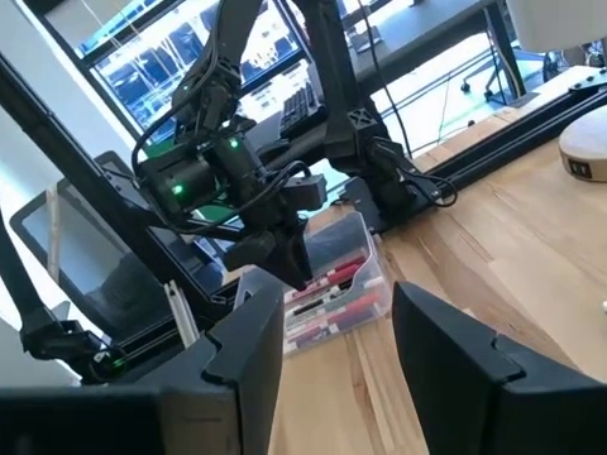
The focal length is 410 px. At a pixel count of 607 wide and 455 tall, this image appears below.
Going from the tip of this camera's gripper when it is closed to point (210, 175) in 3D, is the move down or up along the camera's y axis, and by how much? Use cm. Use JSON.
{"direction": "up", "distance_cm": 7.6}

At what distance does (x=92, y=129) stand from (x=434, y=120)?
2.776m

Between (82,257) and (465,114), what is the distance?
2819 mm

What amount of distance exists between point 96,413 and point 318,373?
0.469m

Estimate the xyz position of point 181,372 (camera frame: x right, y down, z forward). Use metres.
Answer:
(-0.018, 0.022, 0.061)

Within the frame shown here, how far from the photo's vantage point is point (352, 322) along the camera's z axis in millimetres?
504

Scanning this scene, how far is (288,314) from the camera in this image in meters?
0.577

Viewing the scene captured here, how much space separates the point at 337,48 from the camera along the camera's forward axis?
21.31 inches

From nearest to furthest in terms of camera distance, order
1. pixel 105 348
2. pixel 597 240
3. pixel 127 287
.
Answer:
pixel 597 240, pixel 105 348, pixel 127 287

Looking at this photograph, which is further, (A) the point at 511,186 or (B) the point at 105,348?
(B) the point at 105,348

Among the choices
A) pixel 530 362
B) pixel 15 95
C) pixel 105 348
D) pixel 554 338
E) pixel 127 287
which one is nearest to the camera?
pixel 530 362

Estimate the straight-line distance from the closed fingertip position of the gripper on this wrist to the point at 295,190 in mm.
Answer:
367

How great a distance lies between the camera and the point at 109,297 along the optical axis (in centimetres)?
162.6

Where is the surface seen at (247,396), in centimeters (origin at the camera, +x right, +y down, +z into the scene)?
(-0.9, 2.7, 6.6)

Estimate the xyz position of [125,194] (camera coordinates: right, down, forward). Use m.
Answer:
(-0.262, -0.049, 0.600)

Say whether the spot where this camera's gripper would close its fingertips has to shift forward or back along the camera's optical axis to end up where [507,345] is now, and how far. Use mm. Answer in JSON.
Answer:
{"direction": "back", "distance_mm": 40}

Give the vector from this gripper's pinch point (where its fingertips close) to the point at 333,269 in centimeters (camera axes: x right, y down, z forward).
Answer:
(3.4, 4.5, 50.9)

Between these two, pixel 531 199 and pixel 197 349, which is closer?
pixel 197 349

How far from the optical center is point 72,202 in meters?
1.603

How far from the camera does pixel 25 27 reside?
308.0cm

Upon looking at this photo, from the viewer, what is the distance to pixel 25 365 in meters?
2.819

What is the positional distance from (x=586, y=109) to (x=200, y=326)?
26.81 inches

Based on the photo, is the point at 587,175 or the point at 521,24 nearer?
the point at 521,24

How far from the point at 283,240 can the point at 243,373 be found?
1.349 feet

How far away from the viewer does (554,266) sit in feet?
1.377

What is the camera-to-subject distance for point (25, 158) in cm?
286.5

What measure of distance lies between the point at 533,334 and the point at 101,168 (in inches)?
22.46
